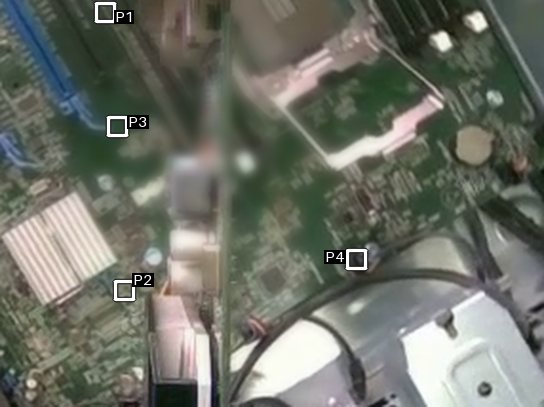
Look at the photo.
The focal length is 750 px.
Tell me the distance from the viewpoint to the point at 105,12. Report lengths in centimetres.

36.7

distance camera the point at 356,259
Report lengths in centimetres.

38.8

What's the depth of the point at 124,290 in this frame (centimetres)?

37.5

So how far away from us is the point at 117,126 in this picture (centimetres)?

37.2

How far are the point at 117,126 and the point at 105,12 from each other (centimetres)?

5.7

